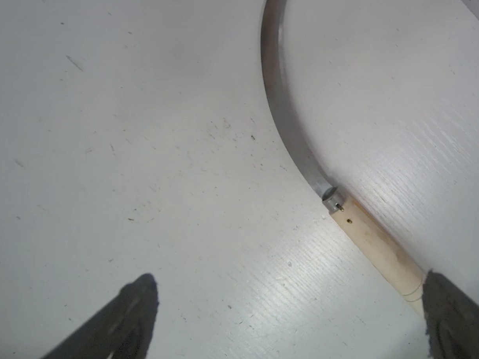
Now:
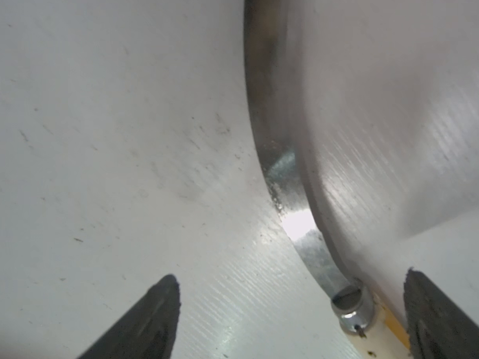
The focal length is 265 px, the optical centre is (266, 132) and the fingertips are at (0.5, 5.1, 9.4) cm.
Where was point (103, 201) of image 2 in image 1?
[152, 184]
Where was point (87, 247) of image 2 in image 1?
[136, 224]
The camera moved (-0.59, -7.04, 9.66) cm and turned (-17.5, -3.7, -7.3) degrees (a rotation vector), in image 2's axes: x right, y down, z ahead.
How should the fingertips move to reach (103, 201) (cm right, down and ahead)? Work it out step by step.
Same point in image 1: (152, 184)
Lens distortion: small
Corrected for the turn = (152, 184) rotated by (17.5, 3.7, 7.3) degrees = (172, 89)
Disparity in y = 89 − 201 = -112 px
Pixels from centre = 89 − 132 = -43 px
Depth = (focal length × move down − pixels from centre × move ahead) ÷ disparity = (265 × (-7.04) − (-43) × 9.66) ÷ (-112) = (-1865.6 − (-415.38)) ÷ (-112) = -1450.22 ÷ (-112) = 12.9 cm
Right of the camera ≈ -7.9 cm
Down from the camera ≈ 3.2 cm
Offset = (right, down, depth) − fingertips = (-7.9, 3.2, 12.9) − (0.5, 5.1, 9.4) = (-8.4, -1.9, 3.5) cm
Between the fingers? no
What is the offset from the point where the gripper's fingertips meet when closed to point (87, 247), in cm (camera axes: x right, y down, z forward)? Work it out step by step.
Same point in image 1: (136, 224)
Lens distortion: small
Corrected for the turn = (136, 224) rotated by (17.5, 3.7, 7.3) degrees = (157, 124)
Disparity in y = 124 − 247 = -123 px
Pixels from centre = 124 − 132 = -8 px
Depth = (focal length × move down − pixels from centre × move ahead) ÷ disparity = (265 × (-7.04) − (-8) × 9.66) ÷ (-123) = (-1865.6 − (-77.28)) ÷ (-123) = -1788.32 ÷ (-123) = 14.5 cm
Right of the camera ≈ -9.8 cm
Down from the camera ≈ 6.0 cm
Offset = (right, down, depth) − fingertips = (-9.8, 6.0, 14.5) − (0.5, 5.1, 9.4) = (-10.3, 0.9, 5.1) cm
Between the fingers? no
